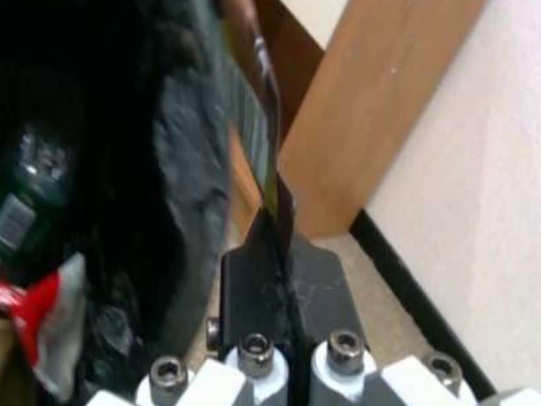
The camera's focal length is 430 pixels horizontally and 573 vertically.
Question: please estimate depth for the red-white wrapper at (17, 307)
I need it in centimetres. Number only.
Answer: 25.3

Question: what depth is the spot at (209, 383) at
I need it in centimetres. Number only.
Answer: 7.7

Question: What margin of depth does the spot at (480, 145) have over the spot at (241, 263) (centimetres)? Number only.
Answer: 67.4

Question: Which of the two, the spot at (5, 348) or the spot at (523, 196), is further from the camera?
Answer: spot at (523, 196)

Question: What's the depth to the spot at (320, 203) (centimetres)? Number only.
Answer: 79.8

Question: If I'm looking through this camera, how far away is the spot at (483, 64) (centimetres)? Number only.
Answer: 79.2

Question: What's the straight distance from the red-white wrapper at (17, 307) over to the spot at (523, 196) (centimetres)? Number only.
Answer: 76.3

